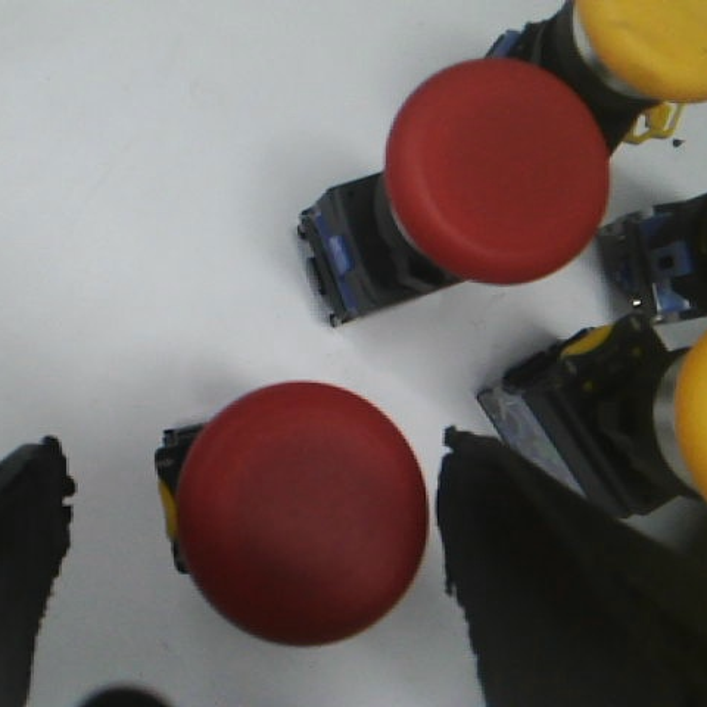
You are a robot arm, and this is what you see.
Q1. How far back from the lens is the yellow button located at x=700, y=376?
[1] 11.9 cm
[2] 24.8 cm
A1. 1

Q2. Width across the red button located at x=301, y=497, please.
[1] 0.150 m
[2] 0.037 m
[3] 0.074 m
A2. 2

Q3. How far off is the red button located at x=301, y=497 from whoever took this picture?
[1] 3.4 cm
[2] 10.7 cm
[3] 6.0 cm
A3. 2

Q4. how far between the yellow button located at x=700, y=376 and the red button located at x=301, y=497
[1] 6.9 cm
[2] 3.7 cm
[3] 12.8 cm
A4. 1

